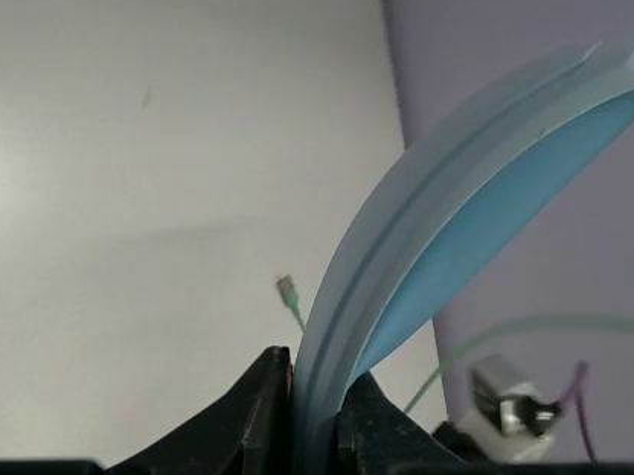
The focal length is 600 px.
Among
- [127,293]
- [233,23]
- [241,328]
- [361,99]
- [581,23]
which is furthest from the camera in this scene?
[361,99]

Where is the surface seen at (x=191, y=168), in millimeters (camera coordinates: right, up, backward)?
(-108, 59, -526)

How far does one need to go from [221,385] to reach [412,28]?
1.863 feet

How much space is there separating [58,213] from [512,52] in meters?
0.592

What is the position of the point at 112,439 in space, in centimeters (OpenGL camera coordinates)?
(-14.5, -14.2, -41.2)

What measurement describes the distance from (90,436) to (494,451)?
0.897 ft

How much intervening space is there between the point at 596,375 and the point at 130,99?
0.644 metres

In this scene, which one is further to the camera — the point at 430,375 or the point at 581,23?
the point at 430,375

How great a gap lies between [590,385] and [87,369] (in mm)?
634

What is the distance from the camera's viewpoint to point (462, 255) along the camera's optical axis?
0.121 metres

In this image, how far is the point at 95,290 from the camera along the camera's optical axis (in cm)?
42.6

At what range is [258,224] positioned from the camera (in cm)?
58.5

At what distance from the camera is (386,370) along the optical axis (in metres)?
0.736

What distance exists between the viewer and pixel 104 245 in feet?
1.442

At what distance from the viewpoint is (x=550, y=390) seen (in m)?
0.785

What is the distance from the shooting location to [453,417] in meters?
0.867

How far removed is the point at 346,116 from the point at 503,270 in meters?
0.295

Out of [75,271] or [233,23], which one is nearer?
[75,271]

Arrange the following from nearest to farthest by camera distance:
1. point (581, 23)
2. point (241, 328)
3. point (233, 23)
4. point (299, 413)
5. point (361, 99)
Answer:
point (299, 413) → point (241, 328) → point (233, 23) → point (581, 23) → point (361, 99)

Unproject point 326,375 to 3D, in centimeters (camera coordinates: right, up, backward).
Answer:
(0.2, -2.4, -10.3)

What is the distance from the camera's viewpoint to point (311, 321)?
4.45 inches

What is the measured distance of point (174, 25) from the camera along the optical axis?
21.36 inches

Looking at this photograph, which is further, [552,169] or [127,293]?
[127,293]
